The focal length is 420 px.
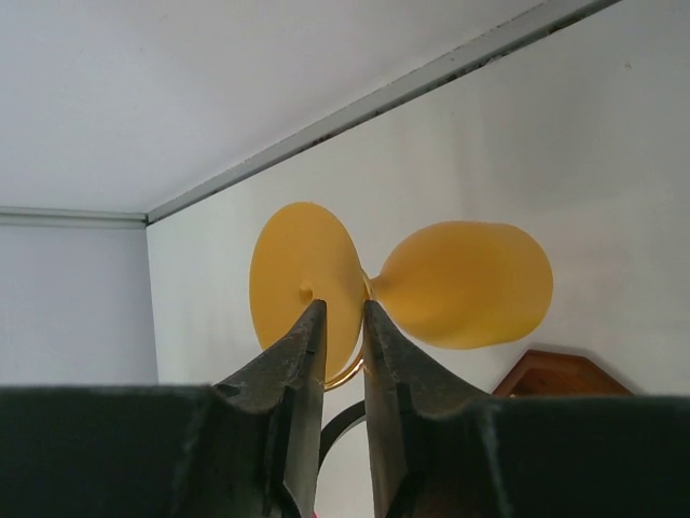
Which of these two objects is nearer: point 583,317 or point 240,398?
point 240,398

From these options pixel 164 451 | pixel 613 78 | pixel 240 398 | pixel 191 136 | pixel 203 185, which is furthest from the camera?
pixel 203 185

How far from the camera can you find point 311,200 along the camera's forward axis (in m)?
0.55

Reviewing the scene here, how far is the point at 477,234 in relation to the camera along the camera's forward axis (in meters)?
0.24

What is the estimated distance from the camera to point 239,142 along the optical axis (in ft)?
1.96

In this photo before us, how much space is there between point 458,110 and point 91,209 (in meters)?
0.77

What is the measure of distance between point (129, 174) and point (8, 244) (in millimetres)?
319

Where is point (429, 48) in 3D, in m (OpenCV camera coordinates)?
(0.081, -0.210, 0.417)

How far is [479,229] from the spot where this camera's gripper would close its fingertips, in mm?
127

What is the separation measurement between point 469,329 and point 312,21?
0.29 meters

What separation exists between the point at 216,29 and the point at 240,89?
10.2 cm

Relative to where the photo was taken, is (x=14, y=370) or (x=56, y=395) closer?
(x=56, y=395)

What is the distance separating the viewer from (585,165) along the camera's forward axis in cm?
33.6

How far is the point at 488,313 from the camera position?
23.1 cm

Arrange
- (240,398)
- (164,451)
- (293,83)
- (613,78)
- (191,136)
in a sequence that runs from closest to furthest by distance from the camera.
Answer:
(164,451)
(240,398)
(613,78)
(293,83)
(191,136)

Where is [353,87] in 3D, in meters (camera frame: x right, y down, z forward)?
(0.005, -0.196, 0.481)

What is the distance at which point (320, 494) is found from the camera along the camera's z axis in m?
0.55

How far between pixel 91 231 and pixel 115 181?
24.5cm

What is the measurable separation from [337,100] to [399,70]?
0.09 meters

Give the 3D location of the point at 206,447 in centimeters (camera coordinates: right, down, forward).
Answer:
(-1.1, 1.4, 3.2)

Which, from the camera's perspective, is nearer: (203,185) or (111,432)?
(111,432)

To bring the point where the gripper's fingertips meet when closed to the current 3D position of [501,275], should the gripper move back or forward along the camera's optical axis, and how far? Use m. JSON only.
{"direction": "forward", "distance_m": 0.088}

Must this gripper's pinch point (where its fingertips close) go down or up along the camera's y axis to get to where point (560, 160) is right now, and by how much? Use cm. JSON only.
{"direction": "up", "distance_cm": 9.9}

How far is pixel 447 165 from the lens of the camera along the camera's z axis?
419 mm

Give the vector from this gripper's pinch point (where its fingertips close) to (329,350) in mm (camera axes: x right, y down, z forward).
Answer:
(-5, 18, 13)

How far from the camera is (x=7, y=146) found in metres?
0.51

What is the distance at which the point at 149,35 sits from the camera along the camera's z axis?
1.131 ft
